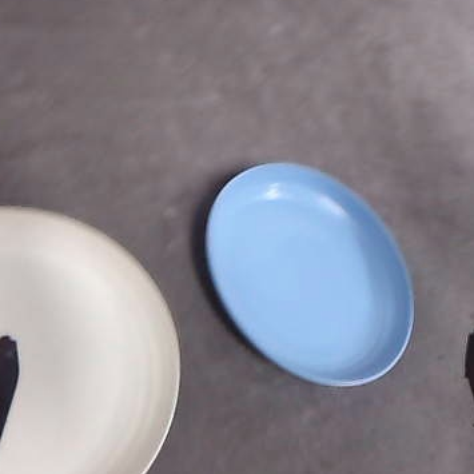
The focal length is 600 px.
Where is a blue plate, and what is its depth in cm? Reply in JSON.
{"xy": [310, 278], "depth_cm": 51.5}
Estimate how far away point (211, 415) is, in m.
0.418
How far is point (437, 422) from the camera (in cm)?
51.0
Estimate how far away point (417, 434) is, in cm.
49.4
